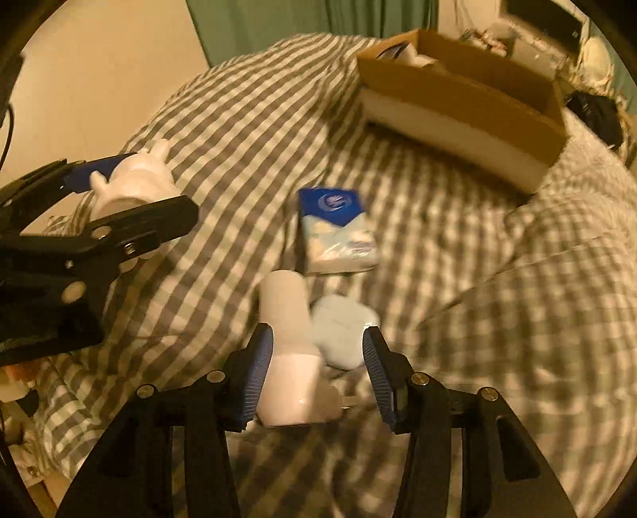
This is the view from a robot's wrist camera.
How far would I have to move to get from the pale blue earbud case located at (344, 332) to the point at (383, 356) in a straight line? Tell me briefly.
78 millimeters
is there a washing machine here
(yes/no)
No.
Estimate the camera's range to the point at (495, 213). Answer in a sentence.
I'd say 194 millimeters.
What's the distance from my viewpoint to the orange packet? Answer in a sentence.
This photo doesn't show any orange packet.
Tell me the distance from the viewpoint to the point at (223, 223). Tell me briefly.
Somewhere near 174 millimeters.
